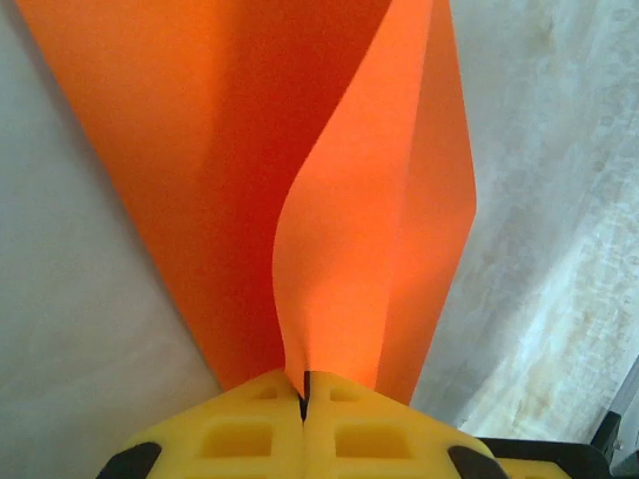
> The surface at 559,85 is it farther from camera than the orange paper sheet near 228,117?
Yes.
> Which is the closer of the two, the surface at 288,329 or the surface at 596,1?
The surface at 288,329.
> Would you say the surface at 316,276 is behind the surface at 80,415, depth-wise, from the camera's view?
Yes.
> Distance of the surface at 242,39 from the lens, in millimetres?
~78 millimetres.
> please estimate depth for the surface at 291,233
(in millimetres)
~96 millimetres.
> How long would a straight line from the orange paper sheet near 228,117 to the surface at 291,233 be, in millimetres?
~28 millimetres.
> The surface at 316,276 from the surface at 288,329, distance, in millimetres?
~14 millimetres.
